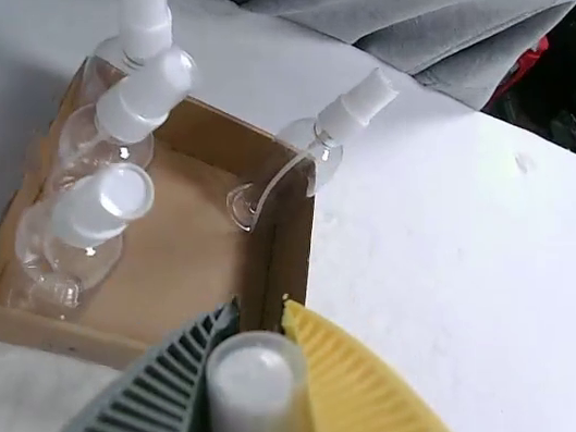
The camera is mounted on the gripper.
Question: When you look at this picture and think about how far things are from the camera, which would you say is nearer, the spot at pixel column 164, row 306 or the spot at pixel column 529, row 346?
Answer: spot at pixel column 164, row 306

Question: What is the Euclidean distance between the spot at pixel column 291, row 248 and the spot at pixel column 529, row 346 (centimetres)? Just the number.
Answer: 27.9

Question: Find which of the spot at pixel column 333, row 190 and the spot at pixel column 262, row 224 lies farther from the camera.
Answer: spot at pixel column 333, row 190

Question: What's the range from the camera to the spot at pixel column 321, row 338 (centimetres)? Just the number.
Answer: 11.2

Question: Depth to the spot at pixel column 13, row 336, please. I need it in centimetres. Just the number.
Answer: 23.3

